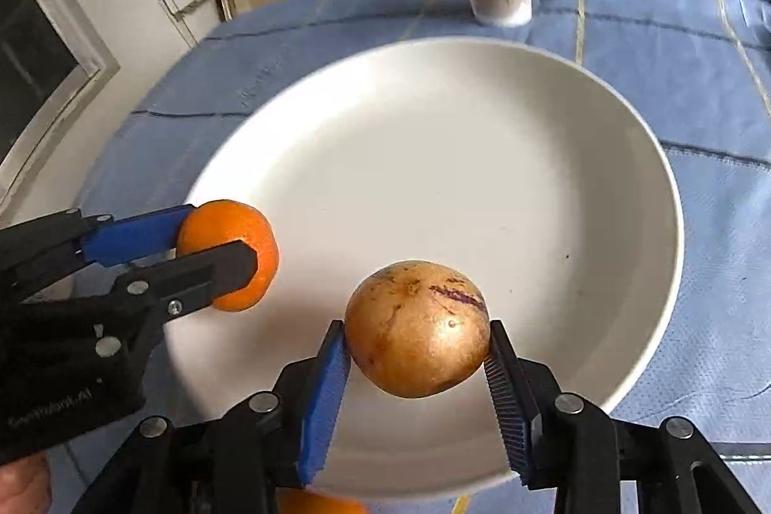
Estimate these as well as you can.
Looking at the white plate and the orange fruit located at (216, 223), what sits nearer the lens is the orange fruit.
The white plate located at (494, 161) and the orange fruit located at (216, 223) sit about 14.2 cm from each other.
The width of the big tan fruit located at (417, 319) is 4.4 cm.
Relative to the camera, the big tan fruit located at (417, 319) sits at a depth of 10.6 cm.
